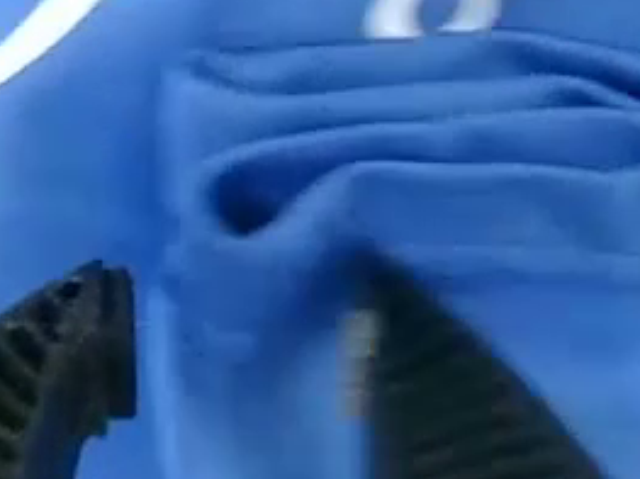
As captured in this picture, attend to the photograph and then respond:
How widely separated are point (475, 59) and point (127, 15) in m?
0.045

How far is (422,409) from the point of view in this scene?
0.108 meters

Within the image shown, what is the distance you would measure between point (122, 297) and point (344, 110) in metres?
0.034

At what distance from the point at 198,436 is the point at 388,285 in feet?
0.099

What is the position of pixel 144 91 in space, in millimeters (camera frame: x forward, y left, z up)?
(143, 23, 19)

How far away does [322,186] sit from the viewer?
0.426ft

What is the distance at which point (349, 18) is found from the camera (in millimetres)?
130

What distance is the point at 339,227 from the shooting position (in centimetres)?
13.1

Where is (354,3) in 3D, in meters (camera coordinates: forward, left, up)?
(0.129, -0.004, 0.028)

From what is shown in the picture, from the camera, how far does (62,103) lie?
143 mm

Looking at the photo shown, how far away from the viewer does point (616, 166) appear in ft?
0.428

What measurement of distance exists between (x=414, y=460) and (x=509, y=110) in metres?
0.046

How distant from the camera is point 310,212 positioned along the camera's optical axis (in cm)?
13.0

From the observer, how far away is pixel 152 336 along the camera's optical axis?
0.135 meters

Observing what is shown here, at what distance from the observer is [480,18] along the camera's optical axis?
129mm

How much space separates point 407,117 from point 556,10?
2.1 centimetres

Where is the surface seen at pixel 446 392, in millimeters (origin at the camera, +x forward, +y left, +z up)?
(110, -12, -15)
